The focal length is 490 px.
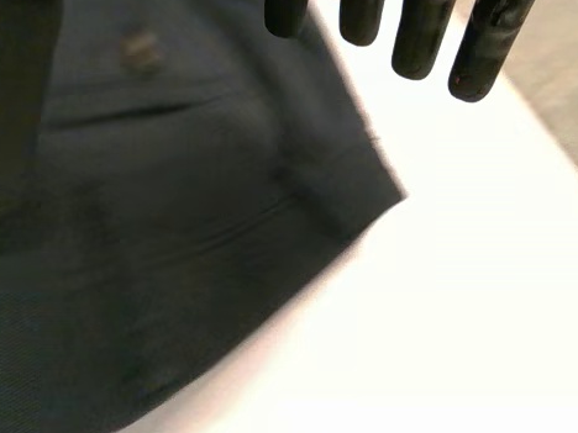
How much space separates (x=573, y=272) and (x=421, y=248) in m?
0.208

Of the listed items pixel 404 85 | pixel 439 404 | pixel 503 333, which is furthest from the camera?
pixel 404 85

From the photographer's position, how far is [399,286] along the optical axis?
1.077 ft

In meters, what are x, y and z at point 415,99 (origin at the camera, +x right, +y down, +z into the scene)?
(0.128, -0.119, 0.492)

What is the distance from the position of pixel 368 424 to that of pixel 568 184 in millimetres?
476

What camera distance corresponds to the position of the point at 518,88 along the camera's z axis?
27.22 inches

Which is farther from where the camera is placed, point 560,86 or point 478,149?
point 560,86

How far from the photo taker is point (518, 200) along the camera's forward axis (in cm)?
49.1

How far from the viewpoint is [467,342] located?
33.5 cm

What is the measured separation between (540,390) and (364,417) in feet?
0.527

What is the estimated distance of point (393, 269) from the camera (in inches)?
13.16

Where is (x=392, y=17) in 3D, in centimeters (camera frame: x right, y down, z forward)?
(12.7, -24.5, 58.8)

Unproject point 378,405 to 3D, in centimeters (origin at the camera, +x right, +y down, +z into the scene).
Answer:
(4.8, 10.2, 27.0)

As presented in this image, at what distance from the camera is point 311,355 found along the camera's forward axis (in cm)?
26.4

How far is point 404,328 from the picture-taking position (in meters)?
0.310

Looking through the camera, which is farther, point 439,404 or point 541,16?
point 541,16

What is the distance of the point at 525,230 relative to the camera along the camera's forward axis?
1.521ft

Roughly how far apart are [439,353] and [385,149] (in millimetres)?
171

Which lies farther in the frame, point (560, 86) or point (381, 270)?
point (560, 86)

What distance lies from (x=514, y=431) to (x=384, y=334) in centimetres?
10.5

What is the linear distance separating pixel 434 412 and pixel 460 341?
61 millimetres

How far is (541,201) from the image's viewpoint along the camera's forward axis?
1.714 ft

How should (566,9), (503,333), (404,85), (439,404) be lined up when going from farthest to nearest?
(566,9)
(404,85)
(503,333)
(439,404)
